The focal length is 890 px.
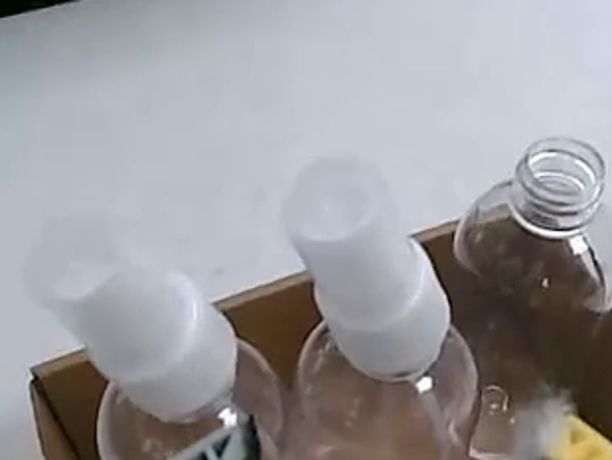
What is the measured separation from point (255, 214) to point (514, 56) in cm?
14.3

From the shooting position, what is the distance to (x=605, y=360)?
0.25 m

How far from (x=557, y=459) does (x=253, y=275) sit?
0.21 m

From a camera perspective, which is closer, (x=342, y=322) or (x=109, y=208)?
(x=342, y=322)

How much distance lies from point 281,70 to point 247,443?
11.52 inches

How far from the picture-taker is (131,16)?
425mm

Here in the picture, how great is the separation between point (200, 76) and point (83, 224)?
93mm

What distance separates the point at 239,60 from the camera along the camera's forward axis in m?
0.40

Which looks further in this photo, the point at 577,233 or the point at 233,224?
the point at 233,224

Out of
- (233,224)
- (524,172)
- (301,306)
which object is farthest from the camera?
(233,224)

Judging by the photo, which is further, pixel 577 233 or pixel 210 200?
pixel 210 200

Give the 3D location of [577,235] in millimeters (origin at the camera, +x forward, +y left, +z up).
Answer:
(208, -64, -1)

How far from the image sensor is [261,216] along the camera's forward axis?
344 mm

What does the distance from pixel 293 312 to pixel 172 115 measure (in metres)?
0.15

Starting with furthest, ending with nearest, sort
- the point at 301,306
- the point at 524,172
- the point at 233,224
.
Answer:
the point at 233,224 > the point at 301,306 > the point at 524,172

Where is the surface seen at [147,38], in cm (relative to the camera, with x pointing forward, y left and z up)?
(41.4, 7.3, 8.8)

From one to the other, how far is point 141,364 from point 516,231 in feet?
0.34

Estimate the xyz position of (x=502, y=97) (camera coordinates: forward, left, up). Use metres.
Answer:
(0.382, -0.084, 0.057)

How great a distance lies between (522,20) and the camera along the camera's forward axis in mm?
414

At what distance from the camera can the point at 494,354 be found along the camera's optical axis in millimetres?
238

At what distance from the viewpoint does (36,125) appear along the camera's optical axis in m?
0.38

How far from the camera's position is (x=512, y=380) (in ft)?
0.79

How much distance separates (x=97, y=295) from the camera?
13.1 centimetres
